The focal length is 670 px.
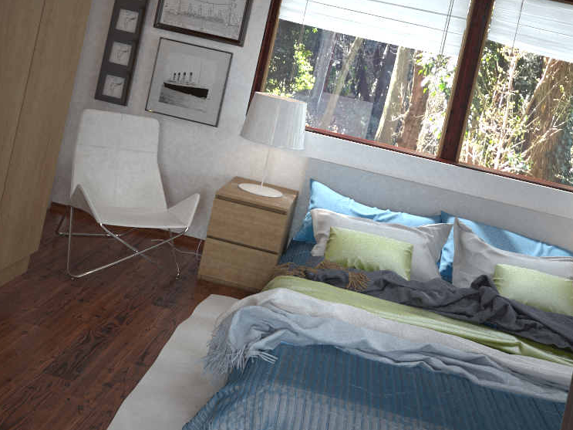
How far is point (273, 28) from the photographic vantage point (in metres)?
4.43

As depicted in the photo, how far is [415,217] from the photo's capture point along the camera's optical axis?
13.9 ft

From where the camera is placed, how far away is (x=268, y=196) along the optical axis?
408 cm

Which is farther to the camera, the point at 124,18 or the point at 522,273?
the point at 124,18

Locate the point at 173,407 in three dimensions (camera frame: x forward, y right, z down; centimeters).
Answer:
(262, -40, 67)

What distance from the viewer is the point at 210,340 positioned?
2.93 metres

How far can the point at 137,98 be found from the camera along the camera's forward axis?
4.50 metres

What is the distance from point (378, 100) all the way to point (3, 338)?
2.65 metres

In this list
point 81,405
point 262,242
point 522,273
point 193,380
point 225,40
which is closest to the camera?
point 81,405

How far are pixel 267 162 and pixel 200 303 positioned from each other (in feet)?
3.13

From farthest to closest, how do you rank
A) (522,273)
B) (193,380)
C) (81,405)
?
(522,273)
(193,380)
(81,405)

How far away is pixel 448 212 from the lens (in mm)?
4367

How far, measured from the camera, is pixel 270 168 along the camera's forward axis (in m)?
4.48

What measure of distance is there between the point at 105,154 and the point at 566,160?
9.61 ft

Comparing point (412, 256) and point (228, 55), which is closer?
point (412, 256)

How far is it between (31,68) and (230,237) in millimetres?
1640

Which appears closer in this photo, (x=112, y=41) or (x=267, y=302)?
(x=267, y=302)

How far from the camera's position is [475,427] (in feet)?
7.77

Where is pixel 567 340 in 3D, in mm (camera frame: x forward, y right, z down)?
(3061, 1217, 530)

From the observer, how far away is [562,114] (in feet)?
14.2

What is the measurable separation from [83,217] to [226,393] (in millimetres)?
2643

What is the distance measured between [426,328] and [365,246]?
872 millimetres

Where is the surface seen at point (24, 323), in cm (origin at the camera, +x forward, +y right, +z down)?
(305, -111, 44)
